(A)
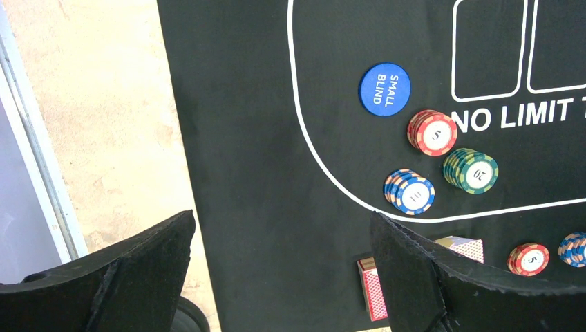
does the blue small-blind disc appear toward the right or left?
right
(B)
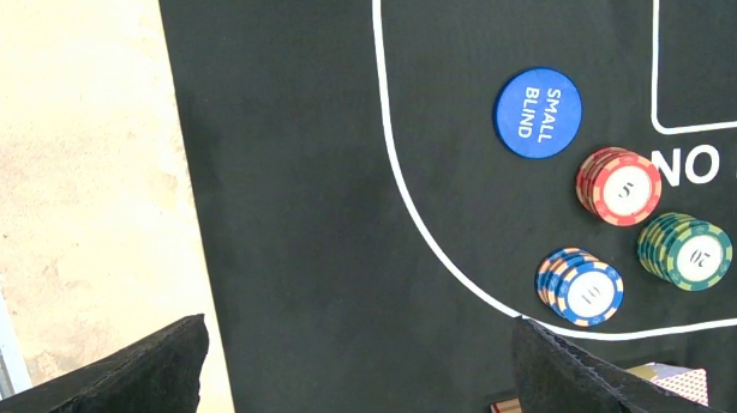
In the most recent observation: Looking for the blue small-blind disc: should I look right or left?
right
